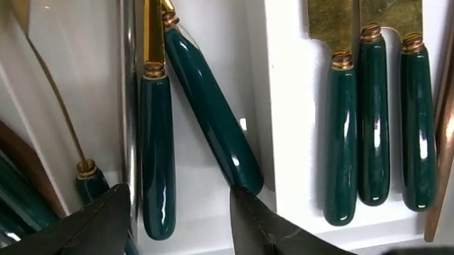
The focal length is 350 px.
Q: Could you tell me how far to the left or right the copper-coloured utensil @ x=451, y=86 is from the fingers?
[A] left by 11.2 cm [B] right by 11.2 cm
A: B
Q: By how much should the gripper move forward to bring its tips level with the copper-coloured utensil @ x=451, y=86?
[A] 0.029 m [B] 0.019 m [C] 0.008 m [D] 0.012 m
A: A
